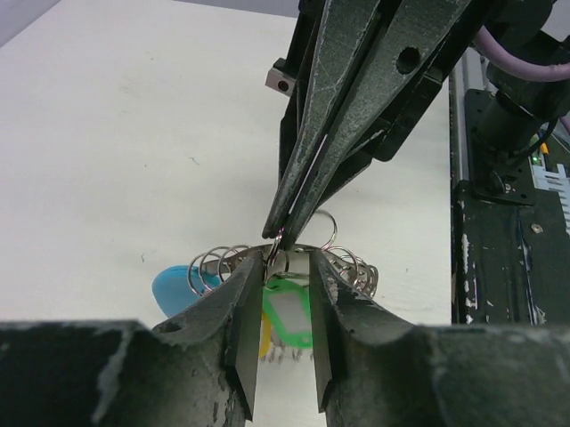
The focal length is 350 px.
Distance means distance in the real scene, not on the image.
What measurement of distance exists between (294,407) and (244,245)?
15.3cm

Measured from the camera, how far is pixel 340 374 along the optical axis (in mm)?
67

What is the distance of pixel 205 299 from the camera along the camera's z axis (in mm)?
94

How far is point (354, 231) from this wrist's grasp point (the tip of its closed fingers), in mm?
234

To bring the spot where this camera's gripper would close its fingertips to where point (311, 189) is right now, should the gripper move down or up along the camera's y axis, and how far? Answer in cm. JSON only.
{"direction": "up", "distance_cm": 2.7}

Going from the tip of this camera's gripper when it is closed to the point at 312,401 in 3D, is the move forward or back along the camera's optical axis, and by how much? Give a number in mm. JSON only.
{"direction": "forward", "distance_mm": 133}

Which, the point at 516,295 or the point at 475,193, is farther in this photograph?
the point at 475,193

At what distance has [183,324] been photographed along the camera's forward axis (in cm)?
7.6

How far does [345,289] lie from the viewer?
3.88 inches

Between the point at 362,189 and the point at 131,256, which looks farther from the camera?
the point at 362,189

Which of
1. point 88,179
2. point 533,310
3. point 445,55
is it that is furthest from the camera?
point 88,179

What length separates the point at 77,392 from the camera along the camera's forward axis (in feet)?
0.100

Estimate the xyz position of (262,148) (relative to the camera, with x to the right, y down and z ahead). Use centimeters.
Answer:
(-3.5, -8.1, 43.7)

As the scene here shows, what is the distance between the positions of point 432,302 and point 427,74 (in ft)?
0.810

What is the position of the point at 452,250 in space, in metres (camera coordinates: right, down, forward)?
(0.172, 0.040, 0.367)

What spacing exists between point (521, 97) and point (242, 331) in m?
0.389

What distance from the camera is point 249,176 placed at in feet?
1.352

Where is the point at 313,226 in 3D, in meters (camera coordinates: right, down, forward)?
(0.025, 0.015, 0.376)

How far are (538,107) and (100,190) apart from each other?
47.9 centimetres

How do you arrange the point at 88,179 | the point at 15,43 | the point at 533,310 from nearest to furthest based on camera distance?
the point at 533,310
the point at 88,179
the point at 15,43

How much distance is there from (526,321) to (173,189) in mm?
385

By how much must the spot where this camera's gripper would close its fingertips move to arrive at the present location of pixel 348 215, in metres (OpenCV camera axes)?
(0.067, -0.016, 0.235)

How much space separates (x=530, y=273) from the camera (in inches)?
13.52

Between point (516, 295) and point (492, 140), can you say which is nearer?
point (516, 295)

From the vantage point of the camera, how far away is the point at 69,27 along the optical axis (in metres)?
0.587

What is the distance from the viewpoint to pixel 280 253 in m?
0.142

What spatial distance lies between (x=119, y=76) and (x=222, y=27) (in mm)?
199
